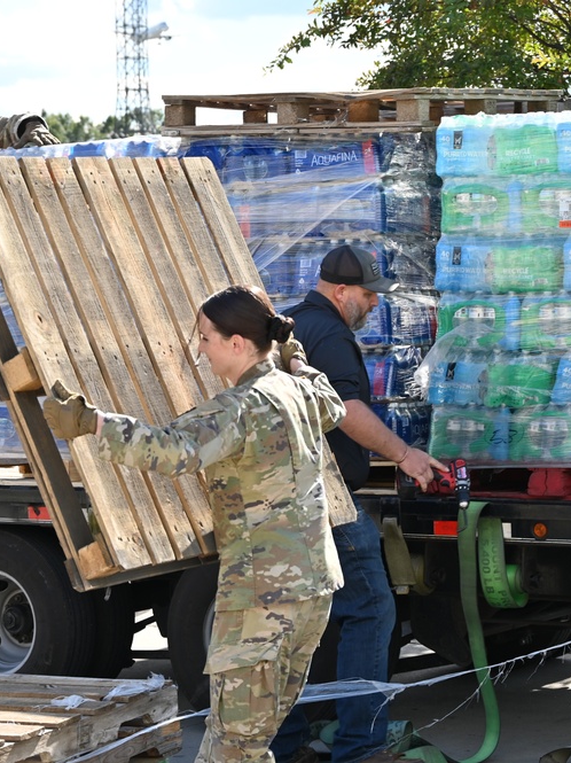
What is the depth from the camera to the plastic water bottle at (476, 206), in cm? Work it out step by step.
Opposite edges: (441, 206), (520, 206)
Actual size parallel to the image plane ≈ 34.5 cm
Apparent size = 520 - 441 = 79 px
Focal length ≈ 1530 px
Distance from the camera = focal length * actual size / apparent size = 1530 * 34.5 / 79 = 668.2 cm
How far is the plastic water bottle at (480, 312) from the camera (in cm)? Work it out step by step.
Opposite edges: (437, 322), (519, 322)
Actual size parallel to the image plane ≈ 36.0 cm
Apparent size = 519 - 437 = 82 px
Distance from the camera = focal length * actual size / apparent size = 1530 * 36.0 / 82 = 671.7 cm
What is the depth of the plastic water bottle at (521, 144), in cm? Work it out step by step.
Opposite edges: (493, 148), (558, 148)
Actual size parallel to the image plane ≈ 27.7 cm
Apparent size = 558 - 493 = 65 px
Distance from the camera = focal length * actual size / apparent size = 1530 * 27.7 / 65 = 652.0 cm
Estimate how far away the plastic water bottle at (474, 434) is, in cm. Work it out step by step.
Opposite edges: (430, 434), (509, 434)
Actual size parallel to the image plane ≈ 34.9 cm
Apparent size = 509 - 430 = 79 px
Distance from the camera = focal length * actual size / apparent size = 1530 * 34.9 / 79 = 675.9 cm
